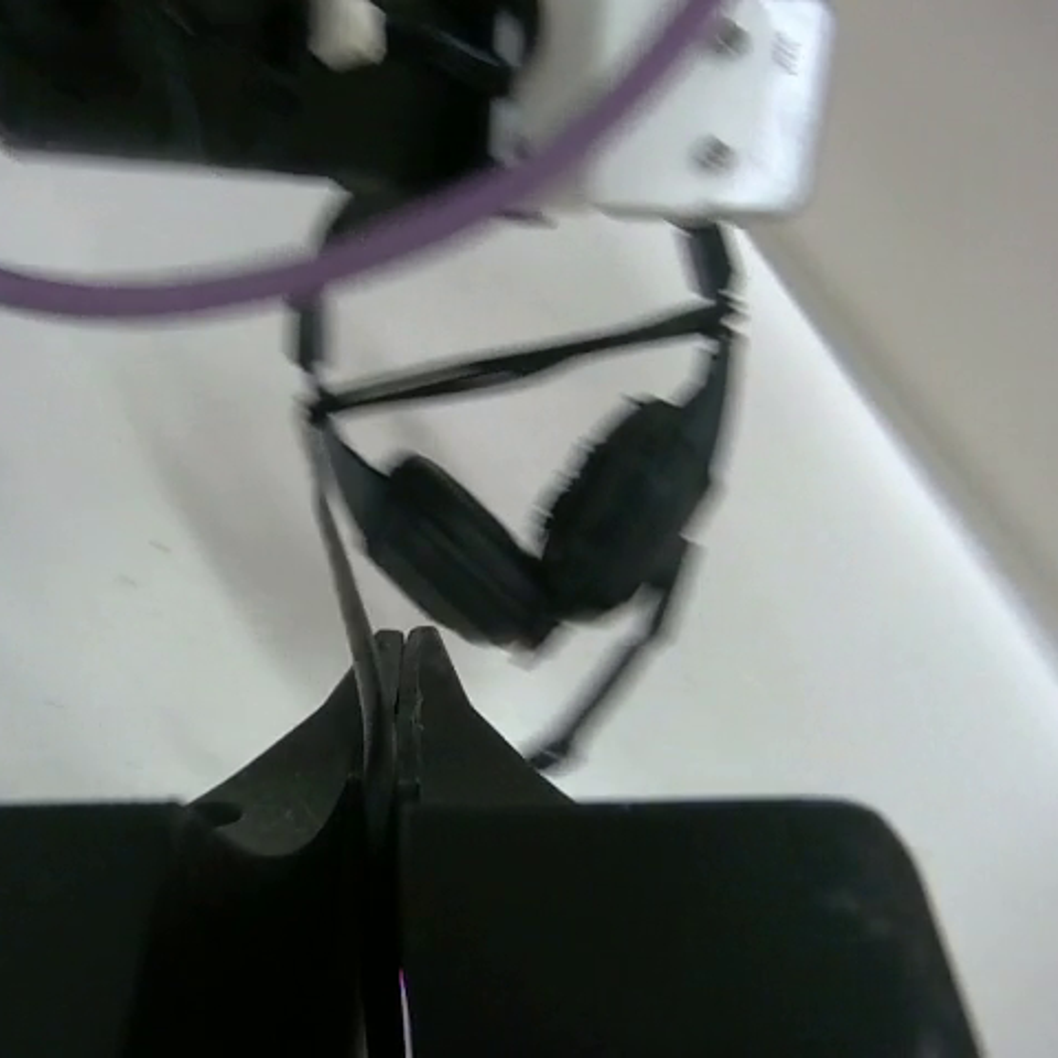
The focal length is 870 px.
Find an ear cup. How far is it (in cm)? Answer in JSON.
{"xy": [437, 541], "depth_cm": 33.4}
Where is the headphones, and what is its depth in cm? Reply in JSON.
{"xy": [613, 545], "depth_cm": 33.1}
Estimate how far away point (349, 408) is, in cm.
35.0
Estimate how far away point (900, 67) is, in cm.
51.2
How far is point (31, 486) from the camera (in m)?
0.51
